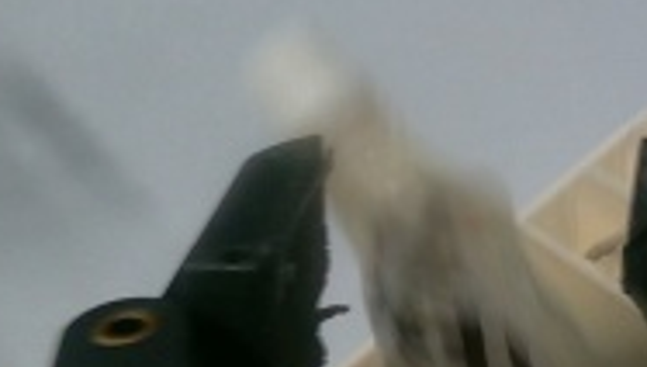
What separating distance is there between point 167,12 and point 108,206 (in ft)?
0.551

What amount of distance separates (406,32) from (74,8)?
9.58 inches

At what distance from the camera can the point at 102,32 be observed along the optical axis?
0.492 m

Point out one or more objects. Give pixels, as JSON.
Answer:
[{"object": "packet", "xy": [486, 358]}]

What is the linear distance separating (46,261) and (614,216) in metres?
0.253

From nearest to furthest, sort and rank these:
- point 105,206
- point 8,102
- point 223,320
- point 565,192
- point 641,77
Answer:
point 223,320 → point 565,192 → point 641,77 → point 105,206 → point 8,102

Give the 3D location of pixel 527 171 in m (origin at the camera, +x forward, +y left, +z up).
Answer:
(0.316, -0.088, 0.005)

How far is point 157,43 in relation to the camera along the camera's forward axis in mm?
467

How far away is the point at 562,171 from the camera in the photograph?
0.311m

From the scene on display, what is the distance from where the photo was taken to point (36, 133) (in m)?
0.432

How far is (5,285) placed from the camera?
1.161ft

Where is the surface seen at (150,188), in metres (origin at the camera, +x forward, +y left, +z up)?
(0.375, 0.082, -0.002)

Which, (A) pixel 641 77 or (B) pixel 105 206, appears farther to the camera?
(B) pixel 105 206

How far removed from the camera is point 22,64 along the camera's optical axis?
19.24 inches

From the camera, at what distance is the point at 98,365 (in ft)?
0.211

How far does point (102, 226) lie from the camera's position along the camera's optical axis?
36.4 cm

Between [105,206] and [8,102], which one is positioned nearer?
[105,206]

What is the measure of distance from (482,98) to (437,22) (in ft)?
0.239
